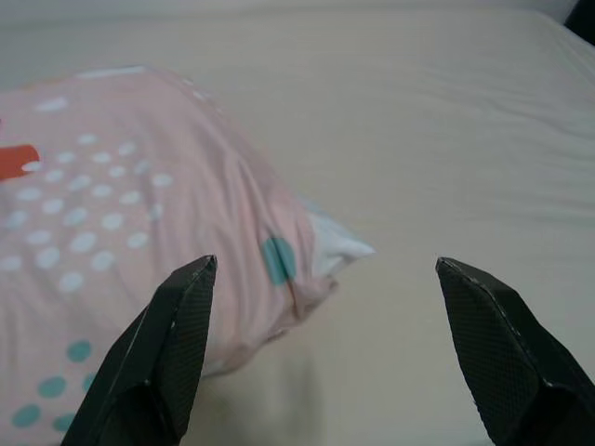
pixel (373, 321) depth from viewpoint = 15.2 in
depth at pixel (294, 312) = 11.1 in
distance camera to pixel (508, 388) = 3.0 in
